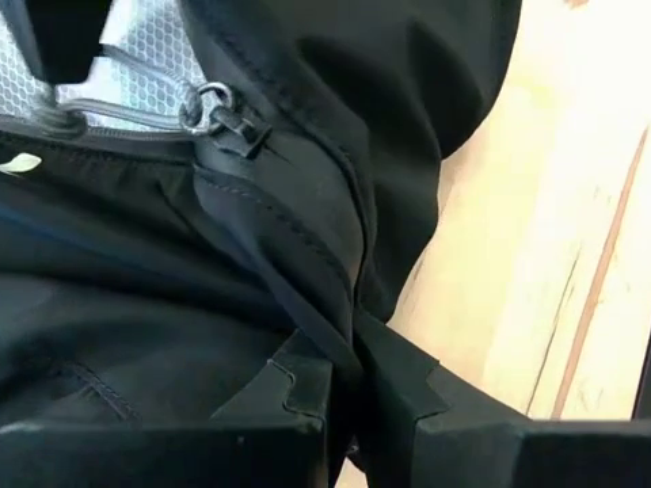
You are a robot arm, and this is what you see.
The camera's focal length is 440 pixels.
The real-world distance between the spot at [457, 107] and the spot at [616, 182] is approximately seventy-eight millimetres.
The spot at [319, 95] sits one hundred two millimetres from the camera.
From where the picture was taken, the spot at [305, 465] is about thirty-five millimetres away.
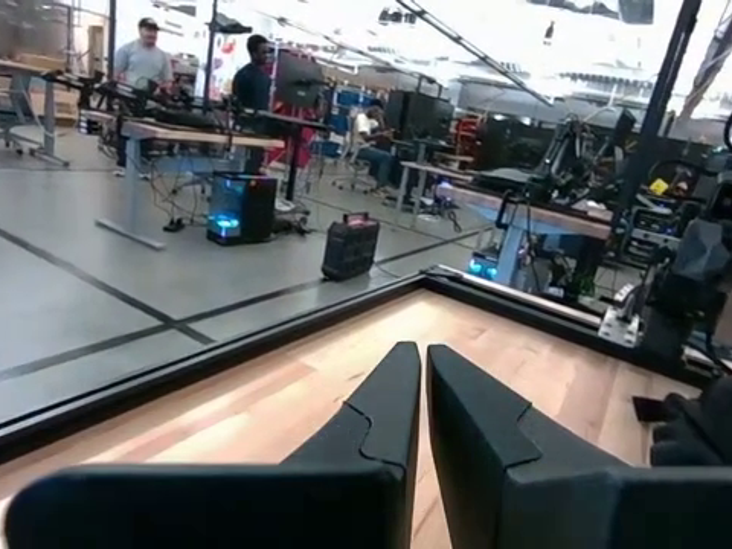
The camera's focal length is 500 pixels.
The real-world distance between the spot at [715, 267] and the spot at [674, 374] is approximately two hundred forty-four millimetres.
The spot at [243, 234] sits three thousand nine hundred forty-four millimetres from the camera.
From where the picture was taken, the spot at [192, 279] is about three thousand eighty-nine millimetres away.
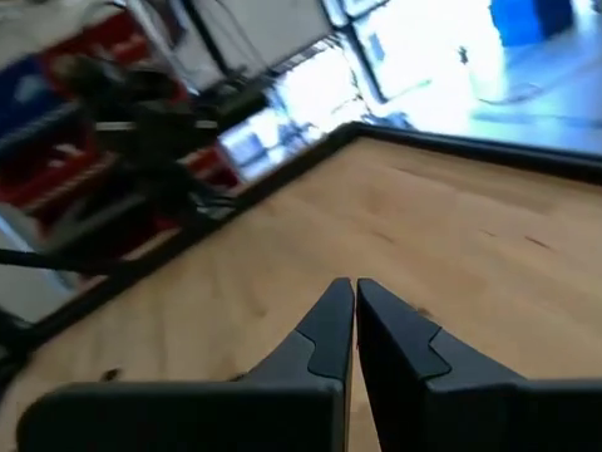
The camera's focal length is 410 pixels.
The real-world distance between the spot at [568, 357] and the spot at [343, 312] is approximately two hundred forty-three millimetres.
The spot at [588, 182] sits three hundred sixty-nine millimetres from the camera.
From where the picture was taken, the spot at [345, 240] is about five hundred seven millimetres away.
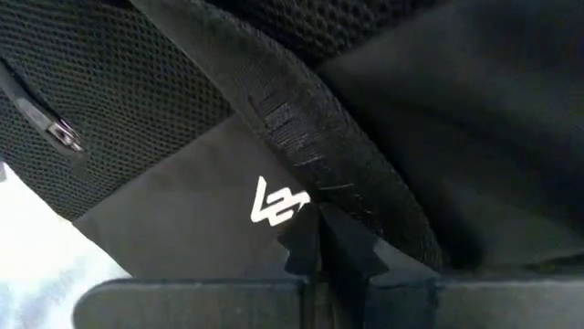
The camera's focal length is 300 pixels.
The real-world distance between the spot at [511, 315] and the spot at [240, 306] is approximately thirty-three millimetres.
The spot at [293, 270] sits sixty millimetres from the camera.
From where the picture was taken, the spot at [93, 104] is about one hundred thirty millimetres away.
